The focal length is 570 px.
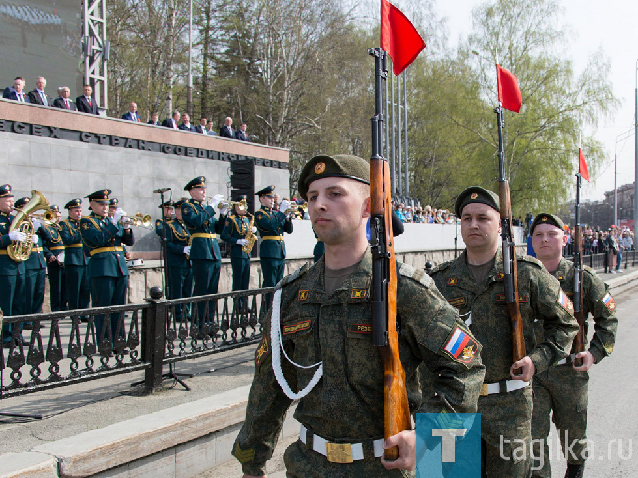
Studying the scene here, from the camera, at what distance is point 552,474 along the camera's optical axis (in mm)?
4656

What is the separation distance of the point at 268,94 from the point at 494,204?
91.7 ft

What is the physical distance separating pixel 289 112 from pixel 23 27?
16.4 meters

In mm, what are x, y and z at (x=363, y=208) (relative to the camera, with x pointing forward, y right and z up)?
(2326, 184, 126)

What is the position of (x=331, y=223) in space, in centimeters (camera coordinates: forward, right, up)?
(220, 5, 6)

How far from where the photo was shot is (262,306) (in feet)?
23.5

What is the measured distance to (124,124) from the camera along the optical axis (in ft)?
49.8

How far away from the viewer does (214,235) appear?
957 cm

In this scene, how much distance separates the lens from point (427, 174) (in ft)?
140

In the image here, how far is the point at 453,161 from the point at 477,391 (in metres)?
40.8

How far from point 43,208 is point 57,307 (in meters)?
2.08

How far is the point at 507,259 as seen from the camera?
3.43 m

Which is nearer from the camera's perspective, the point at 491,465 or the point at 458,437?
the point at 458,437

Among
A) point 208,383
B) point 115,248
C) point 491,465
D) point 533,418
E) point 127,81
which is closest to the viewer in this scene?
point 491,465

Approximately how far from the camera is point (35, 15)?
54.9 feet

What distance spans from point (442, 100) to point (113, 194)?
28140 mm

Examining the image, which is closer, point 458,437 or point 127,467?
point 458,437

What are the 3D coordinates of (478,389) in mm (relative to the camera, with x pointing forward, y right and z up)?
(2150, 602, -569)

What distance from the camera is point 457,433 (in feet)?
6.83

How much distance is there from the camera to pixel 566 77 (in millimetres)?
34182

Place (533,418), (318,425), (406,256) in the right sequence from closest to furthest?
(318,425)
(533,418)
(406,256)

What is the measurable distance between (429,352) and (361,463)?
472mm
